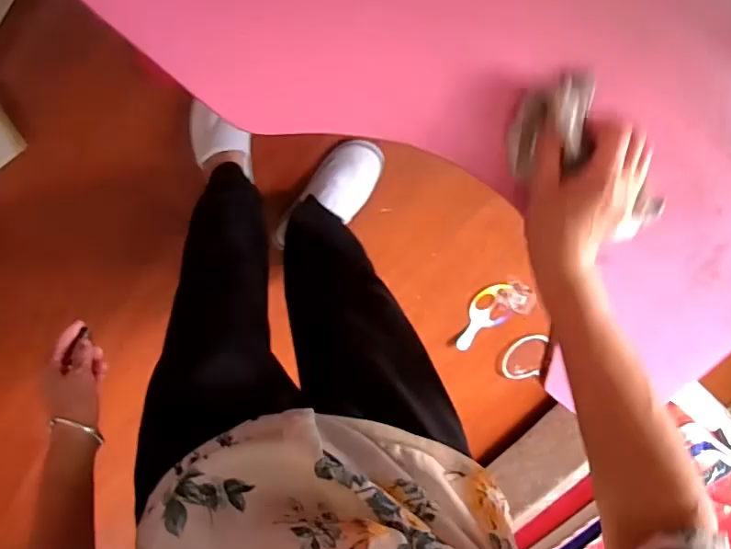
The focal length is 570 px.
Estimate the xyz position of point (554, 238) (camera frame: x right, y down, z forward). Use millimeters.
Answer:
(135, -25, 390)

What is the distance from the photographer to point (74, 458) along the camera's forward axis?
422 mm

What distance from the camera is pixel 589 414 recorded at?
0.37 metres

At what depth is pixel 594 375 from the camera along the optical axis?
0.38 metres

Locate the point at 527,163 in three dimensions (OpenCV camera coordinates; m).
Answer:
(0.119, -0.082, 0.402)

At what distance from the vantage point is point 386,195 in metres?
1.14

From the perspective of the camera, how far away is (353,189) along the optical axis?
1.07 m

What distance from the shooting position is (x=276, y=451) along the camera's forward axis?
1.348ft

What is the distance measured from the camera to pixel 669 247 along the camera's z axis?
1.599ft

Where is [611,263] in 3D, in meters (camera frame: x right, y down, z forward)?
(0.227, -0.010, 0.489)

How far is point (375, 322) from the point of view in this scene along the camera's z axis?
0.74 metres

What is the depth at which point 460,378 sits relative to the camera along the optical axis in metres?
1.48
